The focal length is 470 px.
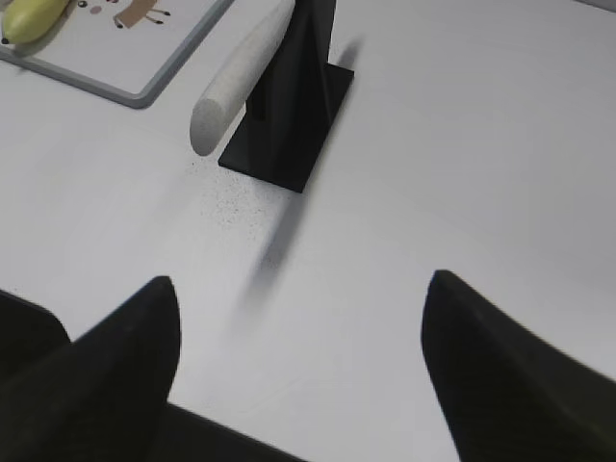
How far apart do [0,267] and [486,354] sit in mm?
369

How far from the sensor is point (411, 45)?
507 millimetres

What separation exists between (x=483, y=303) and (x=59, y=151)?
400 millimetres

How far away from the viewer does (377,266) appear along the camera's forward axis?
37.2 cm

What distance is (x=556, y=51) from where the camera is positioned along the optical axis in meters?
0.52

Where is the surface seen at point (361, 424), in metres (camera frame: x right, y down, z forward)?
(0.034, 0.140, 0.313)

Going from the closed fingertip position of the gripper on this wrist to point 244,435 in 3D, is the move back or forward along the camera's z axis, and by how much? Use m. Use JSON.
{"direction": "forward", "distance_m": 0.185}

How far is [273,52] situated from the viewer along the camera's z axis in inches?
11.72

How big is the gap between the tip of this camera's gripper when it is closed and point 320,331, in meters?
0.23

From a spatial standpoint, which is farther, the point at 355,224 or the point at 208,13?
the point at 208,13

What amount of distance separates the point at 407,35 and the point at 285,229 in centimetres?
27.5

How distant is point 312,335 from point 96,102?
0.948ft

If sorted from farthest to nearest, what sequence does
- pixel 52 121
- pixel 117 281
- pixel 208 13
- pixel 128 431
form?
1. pixel 208 13
2. pixel 52 121
3. pixel 117 281
4. pixel 128 431

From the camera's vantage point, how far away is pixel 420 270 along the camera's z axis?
373 millimetres

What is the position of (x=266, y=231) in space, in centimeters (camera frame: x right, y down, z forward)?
(-3.5, 1.5, 38.1)

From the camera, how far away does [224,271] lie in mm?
360

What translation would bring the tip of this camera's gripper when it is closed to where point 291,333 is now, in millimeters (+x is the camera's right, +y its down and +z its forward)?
(-12, 61, 219)

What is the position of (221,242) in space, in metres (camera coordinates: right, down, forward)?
(-0.069, 0.023, 0.373)

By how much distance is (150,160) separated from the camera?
1.337 feet

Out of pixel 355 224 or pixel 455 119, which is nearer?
pixel 355 224

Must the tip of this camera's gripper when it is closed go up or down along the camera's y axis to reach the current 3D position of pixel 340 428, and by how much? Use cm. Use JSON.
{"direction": "down", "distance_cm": 11.6}

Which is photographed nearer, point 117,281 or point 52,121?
point 117,281

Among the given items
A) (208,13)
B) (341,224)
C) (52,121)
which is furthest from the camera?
(208,13)

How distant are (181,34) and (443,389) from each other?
1.512ft

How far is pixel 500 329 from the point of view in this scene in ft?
0.29

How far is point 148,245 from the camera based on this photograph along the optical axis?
367 mm

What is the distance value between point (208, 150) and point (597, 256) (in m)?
0.33
